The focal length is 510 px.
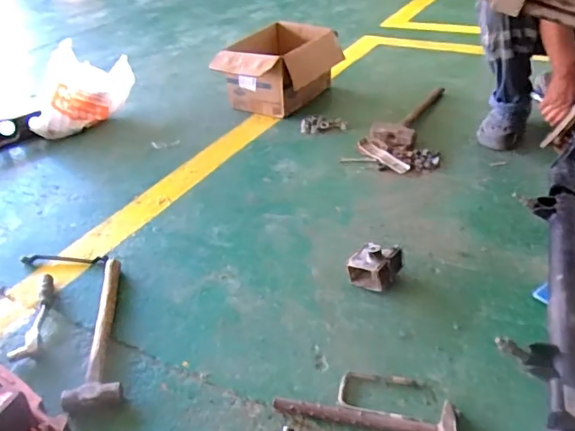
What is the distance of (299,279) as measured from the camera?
116.7 cm

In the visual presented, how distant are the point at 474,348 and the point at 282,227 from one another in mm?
546

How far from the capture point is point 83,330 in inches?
42.00

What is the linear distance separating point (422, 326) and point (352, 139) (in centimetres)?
78.8

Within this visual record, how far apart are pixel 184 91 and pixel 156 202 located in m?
0.89

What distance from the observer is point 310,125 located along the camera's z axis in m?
1.74

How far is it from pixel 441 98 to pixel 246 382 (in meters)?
1.37

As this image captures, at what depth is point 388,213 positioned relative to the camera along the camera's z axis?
1.31 meters

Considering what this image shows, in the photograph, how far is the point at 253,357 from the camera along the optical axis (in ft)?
3.26

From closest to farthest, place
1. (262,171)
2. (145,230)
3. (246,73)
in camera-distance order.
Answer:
(145,230)
(262,171)
(246,73)

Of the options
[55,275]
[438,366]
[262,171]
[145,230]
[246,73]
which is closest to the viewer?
[438,366]

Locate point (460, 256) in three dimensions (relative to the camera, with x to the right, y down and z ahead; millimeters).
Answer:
(403, 95, 1195)

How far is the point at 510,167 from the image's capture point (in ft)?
4.91

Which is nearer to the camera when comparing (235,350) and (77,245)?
(235,350)

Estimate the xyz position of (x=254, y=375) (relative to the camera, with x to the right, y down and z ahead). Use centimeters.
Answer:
(-6.2, 30.1, 96.2)

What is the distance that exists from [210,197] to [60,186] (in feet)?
1.57

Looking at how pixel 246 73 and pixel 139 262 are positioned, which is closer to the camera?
pixel 139 262

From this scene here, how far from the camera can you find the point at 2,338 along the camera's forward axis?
3.461 feet

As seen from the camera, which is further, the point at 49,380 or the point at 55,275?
the point at 55,275

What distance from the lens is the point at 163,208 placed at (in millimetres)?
1415

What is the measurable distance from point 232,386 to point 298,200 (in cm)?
60.0

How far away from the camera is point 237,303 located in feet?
3.66

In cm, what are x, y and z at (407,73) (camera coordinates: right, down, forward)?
(49.3, -58.2, 210.1)
